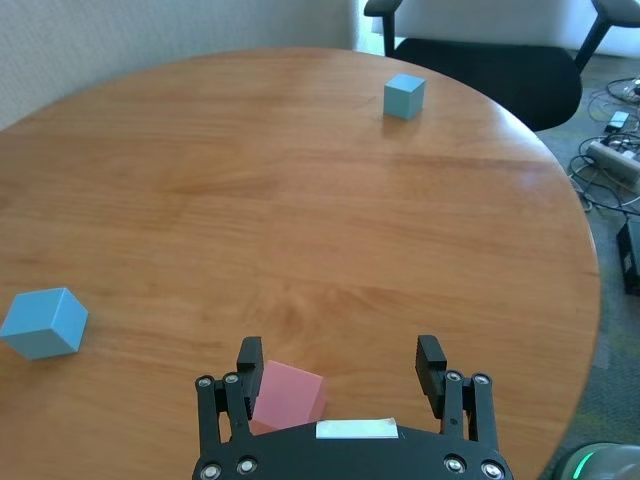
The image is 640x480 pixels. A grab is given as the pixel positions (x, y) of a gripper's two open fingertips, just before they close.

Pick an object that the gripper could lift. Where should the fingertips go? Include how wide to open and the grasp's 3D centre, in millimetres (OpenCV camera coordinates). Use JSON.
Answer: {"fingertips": [[382, 97], [425, 111]], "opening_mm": 52, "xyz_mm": [90, -143, 401]}

